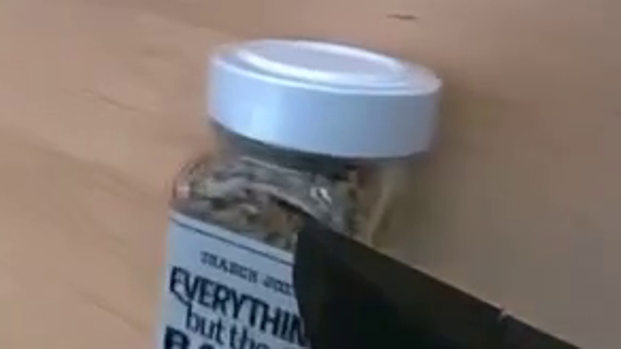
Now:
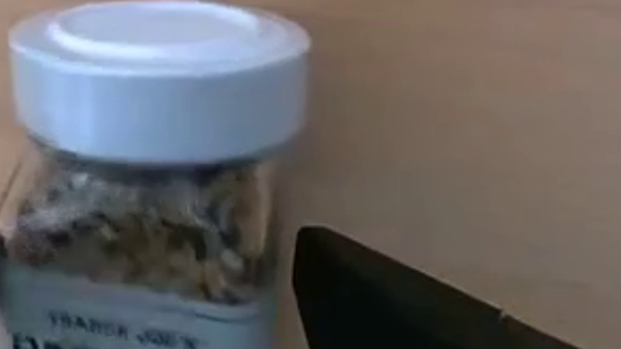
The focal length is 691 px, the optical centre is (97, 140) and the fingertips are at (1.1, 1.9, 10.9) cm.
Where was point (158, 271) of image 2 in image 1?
[285, 239]
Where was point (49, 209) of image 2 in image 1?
[214, 182]
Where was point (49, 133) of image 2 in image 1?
[224, 118]
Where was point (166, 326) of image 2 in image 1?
[286, 279]
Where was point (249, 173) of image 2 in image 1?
[374, 182]
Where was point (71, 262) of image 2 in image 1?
[222, 222]
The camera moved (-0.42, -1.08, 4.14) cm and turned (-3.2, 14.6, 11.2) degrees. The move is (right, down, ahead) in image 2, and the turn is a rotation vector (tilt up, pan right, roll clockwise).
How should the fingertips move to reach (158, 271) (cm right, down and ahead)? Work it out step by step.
In image 1: (285, 239)
Lens distortion: small
Without the rotation = (285, 239) rotated by (3.2, -14.6, -11.2) degrees = (116, 177)
Parallax in y = 177 - 271 = -94 px
Pixels from centre = 177 - 140 = 37 px
Depth = (focal length * move down - pixels from centre * move ahead) / parallax = (691 * (-1.08) - 37 * 4.14) / (-94) = (-746.28 - 153.18) / (-94) = -899.46 / (-94) = 9.6 cm
Right of the camera = (x - centre x) * depth / focal length = (158 - 97) * 9.6 / 691 = 0.8 cm
Down from the camera = (y - centre y) * depth / focal length = (271 - 140) * 9.6 / 691 = 1.8 cm
From the fingertips = (right, down, depth) - fingertips = (0.8, 1.8, 9.6) - (1.1, 1.9, 10.9) = (-0.3, -0.1, -1.3) cm
Between the fingers? yes
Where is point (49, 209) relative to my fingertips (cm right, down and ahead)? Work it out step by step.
In image 1: (214, 182)
Lens distortion: small
Without the rotation = (214, 182) rotated by (3.2, -14.6, -11.2) degrees = (40, 137)
Parallax in y = 137 - 209 = -72 px
Pixels from centre = 137 - 140 = -3 px
Depth = (focal length * move down - pixels from centre * move ahead) / parallax = (691 * (-1.08) - (-3) * 4.14) / (-72) = (-746.28 - (-12.42)) / (-72) = -733.86 / (-72) = 10.2 cm
Right of the camera = (x - centre x) * depth / focal length = (49 - 97) * 10.2 / 691 = -0.7 cm
Down from the camera = (y - centre y) * depth / focal length = (209 - 140) * 10.2 / 691 = 1.0 cm
From the fingertips = (right, down, depth) - fingertips = (-0.7, 1.0, 10.2) - (1.1, 1.9, 10.9) = (-1.8, -0.9, -0.7) cm
Between the fingers? maybe
